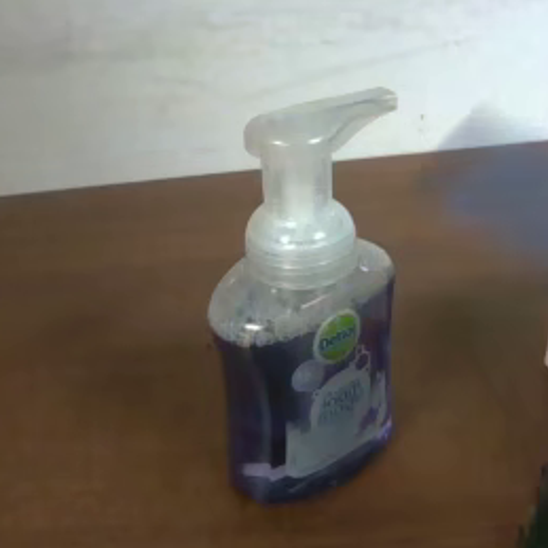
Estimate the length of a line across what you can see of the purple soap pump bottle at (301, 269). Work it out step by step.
True size: about 16.7 cm
Opposite edges: (301, 104), (301, 498)
Apparent size = 498 - 104 = 394 px
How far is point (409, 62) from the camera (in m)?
0.577
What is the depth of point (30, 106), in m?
0.612
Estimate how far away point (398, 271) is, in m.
0.455
